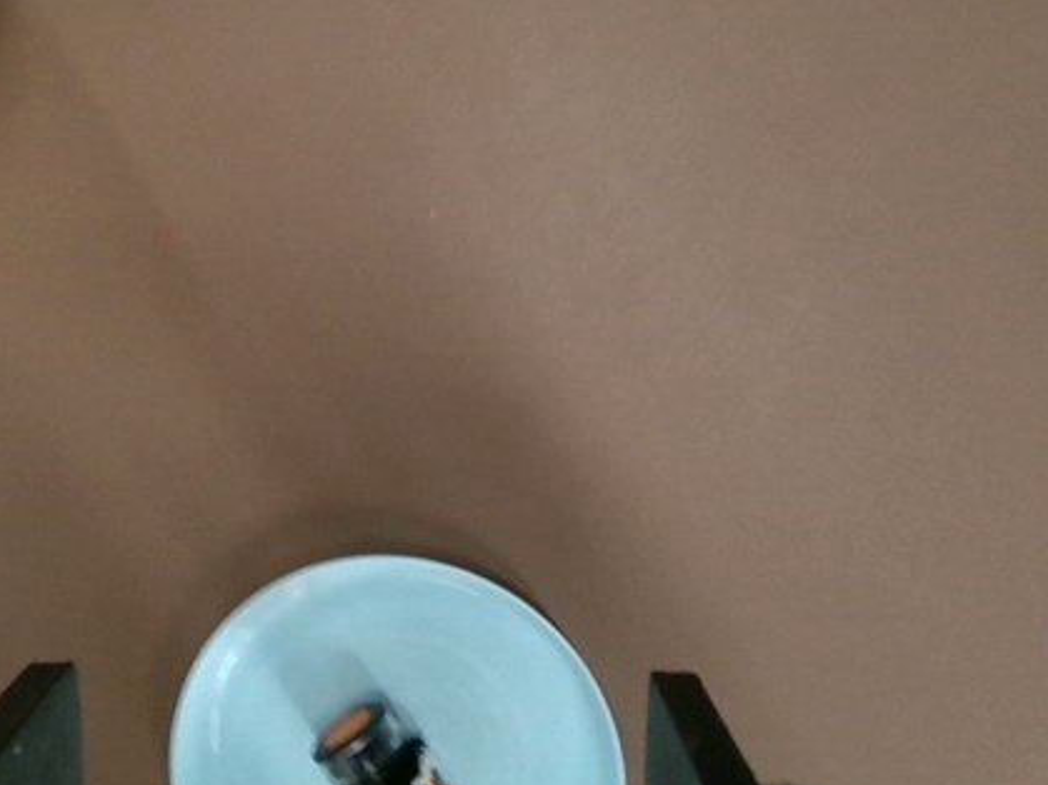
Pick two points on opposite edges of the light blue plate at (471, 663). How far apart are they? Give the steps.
Actual span ≈ 18.3 cm
Edge pixels: (171, 746), (619, 746)
Span in pixels = 619 − 171 = 448 px
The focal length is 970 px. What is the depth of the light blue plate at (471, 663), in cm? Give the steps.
Distance from the camera = focal length × actual span ÷ span in pixels = 970 × 18.3 ÷ 448 = 39.6 cm
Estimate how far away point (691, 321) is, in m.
0.383
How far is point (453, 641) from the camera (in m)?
0.396
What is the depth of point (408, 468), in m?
0.399
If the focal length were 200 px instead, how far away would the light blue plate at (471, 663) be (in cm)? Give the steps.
Distance from the camera = focal length × actual span ÷ span in pixels = 200 × 18.3 ÷ 448 = 8.2 cm
